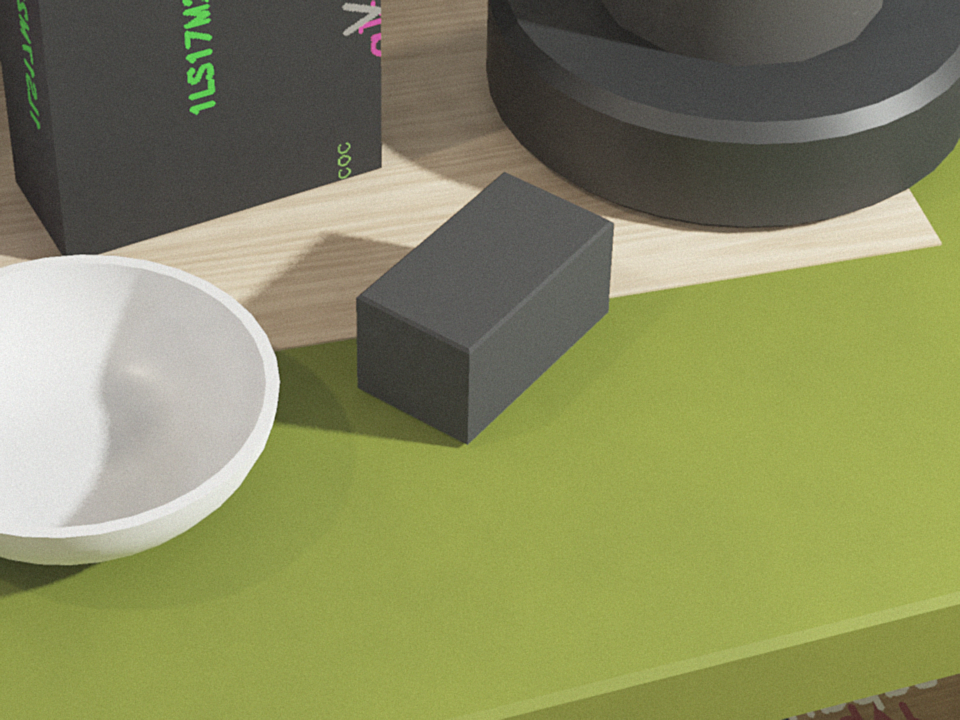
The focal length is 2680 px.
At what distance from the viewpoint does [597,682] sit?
0.588 metres

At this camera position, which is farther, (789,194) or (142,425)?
(789,194)

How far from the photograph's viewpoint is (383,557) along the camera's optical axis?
61.5cm

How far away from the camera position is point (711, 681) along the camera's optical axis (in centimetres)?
59.9

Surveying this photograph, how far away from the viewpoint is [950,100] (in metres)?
0.705

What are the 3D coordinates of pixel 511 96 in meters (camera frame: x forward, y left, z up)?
(0.719, -0.008, 0.071)

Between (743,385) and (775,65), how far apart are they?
0.304ft

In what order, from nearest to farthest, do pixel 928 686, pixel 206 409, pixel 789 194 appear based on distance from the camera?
pixel 206 409, pixel 789 194, pixel 928 686

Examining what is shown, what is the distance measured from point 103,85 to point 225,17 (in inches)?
1.36

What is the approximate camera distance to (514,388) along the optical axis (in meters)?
0.649

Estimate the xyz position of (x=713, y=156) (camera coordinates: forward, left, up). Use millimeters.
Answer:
(684, -60, 52)

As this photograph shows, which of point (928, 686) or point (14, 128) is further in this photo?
point (928, 686)

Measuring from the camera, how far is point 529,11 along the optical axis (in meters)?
0.715

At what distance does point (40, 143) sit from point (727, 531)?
19.9 centimetres

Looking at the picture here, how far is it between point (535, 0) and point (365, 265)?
0.089 meters

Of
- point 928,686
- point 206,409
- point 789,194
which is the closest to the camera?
point 206,409

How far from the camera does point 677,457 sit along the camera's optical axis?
2.103ft

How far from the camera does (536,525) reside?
0.623m

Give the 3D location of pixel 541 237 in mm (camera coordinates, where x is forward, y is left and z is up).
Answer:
(652, -15, 30)

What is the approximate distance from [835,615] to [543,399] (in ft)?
0.313

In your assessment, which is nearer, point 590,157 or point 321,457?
point 321,457

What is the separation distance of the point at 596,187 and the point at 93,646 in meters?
0.195

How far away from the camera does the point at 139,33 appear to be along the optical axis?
65.2 centimetres
